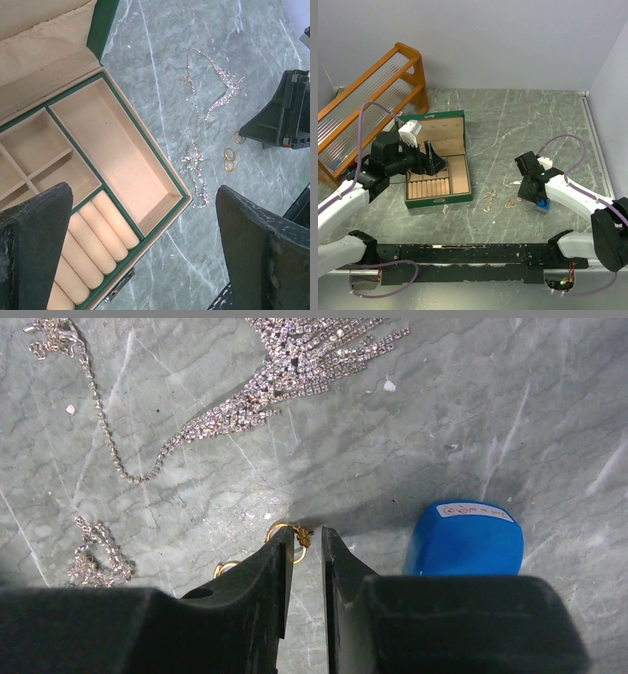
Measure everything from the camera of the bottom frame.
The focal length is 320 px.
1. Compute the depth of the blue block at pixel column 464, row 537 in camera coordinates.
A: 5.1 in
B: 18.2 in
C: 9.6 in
A
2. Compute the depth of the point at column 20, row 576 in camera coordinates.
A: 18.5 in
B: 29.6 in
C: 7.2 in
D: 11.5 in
C
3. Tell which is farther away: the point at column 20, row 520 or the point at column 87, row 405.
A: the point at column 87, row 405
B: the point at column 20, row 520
B
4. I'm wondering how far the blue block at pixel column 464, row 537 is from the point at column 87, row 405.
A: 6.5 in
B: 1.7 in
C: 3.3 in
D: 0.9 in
A
